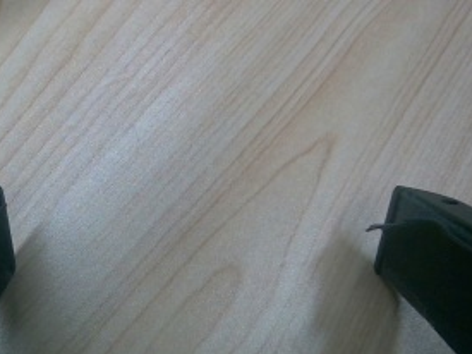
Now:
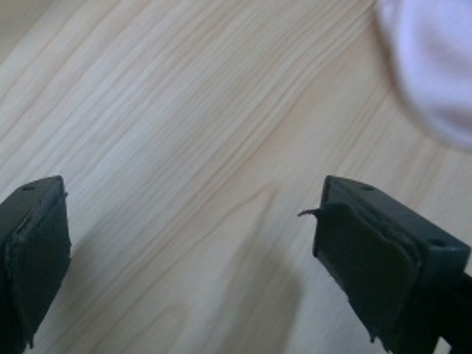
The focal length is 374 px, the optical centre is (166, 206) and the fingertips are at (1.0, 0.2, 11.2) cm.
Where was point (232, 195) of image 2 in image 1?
[283, 150]
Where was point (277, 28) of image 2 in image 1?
out of view
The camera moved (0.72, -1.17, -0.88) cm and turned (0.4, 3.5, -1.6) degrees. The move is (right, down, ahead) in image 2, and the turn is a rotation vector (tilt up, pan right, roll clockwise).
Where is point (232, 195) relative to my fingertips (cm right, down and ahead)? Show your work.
Same point in image 1: (283, 150)
Lens distortion: small
With the camera's turn undone = (283, 150) rotated by (-0.4, -3.5, 1.6) degrees = (260, 157)
Shift in y = 157 - 195 = -38 px
Pixels from centre = 157 - 206 = -49 px
Depth = (focal length · move down - pixels from centre · move ahead) / shift = (374 · (-1.17) - (-49) · (-0.88)) / (-38) = (-437.58 - 43.12) / (-38) = -480.7 / (-38) = 12.7 cm
Right of the camera = (x - centre x) · depth / focal length = (232 - 166) · 12.7 / 374 = 2.2 cm
Down from the camera = (y - centre y) · depth / focal length = (195 - 206) · 12.7 / 374 = -0.4 cm
From the fingertips = (right, down, depth) - fingertips = (2.2, -0.4, 12.7) - (1.0, 0.2, 11.2) = (1.2, -0.6, 1.5) cm
Is that point where the fingertips would close? no
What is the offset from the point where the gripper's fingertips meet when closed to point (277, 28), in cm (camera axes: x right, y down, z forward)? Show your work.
Same point in image 1: out of view, so can't triangulate
Depth ≈ 15.1 cm
Right of the camera = (x - centre x) · depth / focal length = (277 - 166) · 15.1 / 374 = 4.5 cm
Down from the camera = (y - centre y) · depth / focal length = (28 - 206) · 15.1 / 374 = -7.2 cm
From the fingertips = (right, down, depth) - fingertips = (4.5, -7.2, 15.1) - (1.0, 0.2, 11.2) = (3.5, -7.4, 3.9) cm
Is that point where the fingertips would close? no
